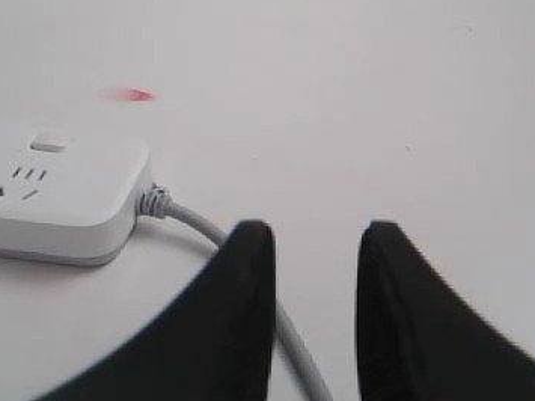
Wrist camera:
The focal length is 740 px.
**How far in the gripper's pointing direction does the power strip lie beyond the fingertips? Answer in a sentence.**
The gripper's remaining advance to be level with the power strip is 8.5 inches.

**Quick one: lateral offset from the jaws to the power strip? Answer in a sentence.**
The side offset from the fingertips to the power strip works out to 5.6 inches left.

